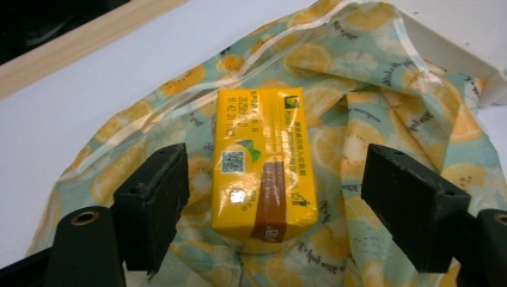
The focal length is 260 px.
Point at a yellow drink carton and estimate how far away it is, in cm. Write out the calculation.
Location: (263, 162)
Opposite edges: (213, 171), (312, 169)
Span in the image = sqrt((312 - 213)**2 + (171 - 169)**2) = 99 px
Physical span ~ 4.0 cm
Distance from the camera = focal length * physical span / span in the image = 260 * 4.0 / 99 = 10.5 cm
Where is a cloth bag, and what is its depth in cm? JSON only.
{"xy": [370, 77], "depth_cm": 19.9}
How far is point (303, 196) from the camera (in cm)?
9.9
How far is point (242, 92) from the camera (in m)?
0.121
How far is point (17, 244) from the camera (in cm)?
20.6
